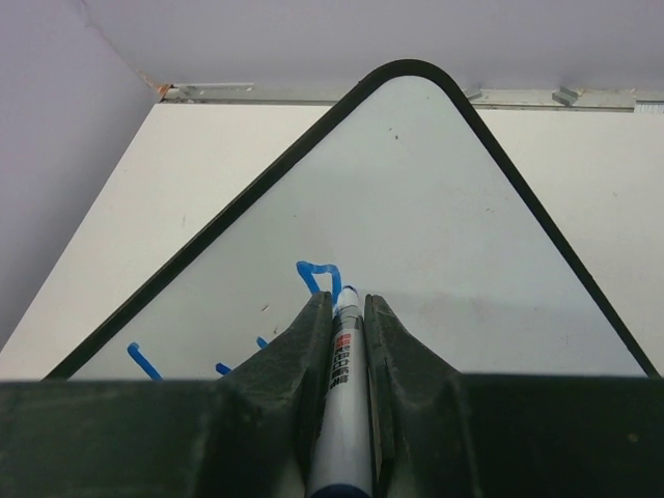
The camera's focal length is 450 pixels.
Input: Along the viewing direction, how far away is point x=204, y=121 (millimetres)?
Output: 661mm.
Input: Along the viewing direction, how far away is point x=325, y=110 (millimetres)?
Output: 570mm.
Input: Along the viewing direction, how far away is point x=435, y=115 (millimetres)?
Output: 165mm.
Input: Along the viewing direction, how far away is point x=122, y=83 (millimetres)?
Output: 728mm.
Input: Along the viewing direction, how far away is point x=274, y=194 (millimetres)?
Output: 164mm.
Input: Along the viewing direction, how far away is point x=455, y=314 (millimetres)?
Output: 185mm.
